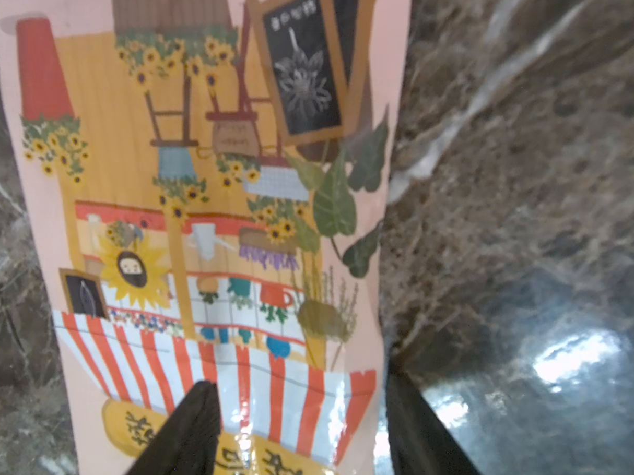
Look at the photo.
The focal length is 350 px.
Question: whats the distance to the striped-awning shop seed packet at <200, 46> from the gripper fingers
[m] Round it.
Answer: Approx. 0.09 m.

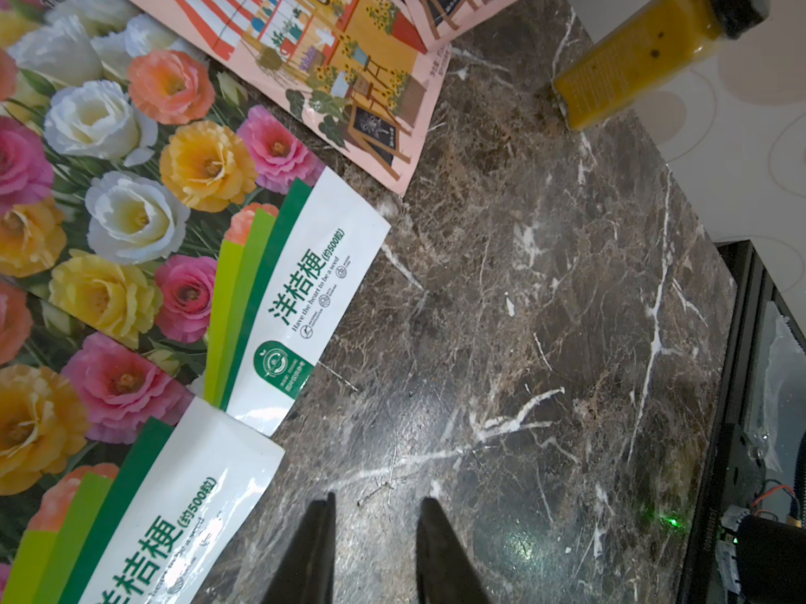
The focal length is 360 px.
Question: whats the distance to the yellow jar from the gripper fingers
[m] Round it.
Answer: Approx. 0.29 m.

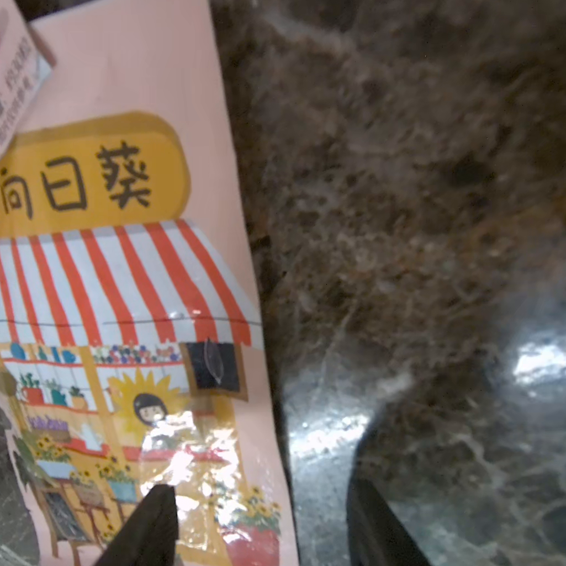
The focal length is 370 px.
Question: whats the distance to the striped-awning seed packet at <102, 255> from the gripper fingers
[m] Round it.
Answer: Approx. 0.07 m.

